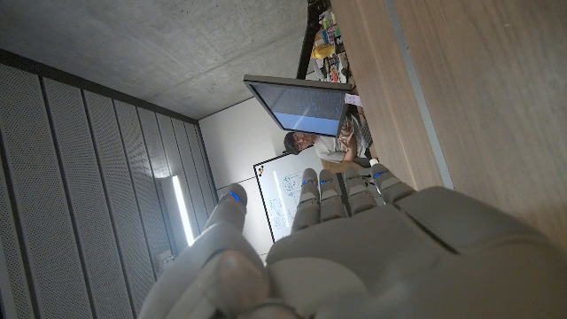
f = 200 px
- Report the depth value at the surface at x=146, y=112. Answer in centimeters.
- Around 186.4cm.
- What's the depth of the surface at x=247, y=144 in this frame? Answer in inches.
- The depth is 99.2in.
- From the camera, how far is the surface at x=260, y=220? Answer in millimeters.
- It's roughly 2391mm from the lens.
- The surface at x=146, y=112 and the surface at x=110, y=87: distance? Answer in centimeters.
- They're about 33.0cm apart.
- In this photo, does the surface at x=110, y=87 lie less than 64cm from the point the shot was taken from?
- no
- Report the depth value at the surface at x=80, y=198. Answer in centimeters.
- That's 117.4cm.
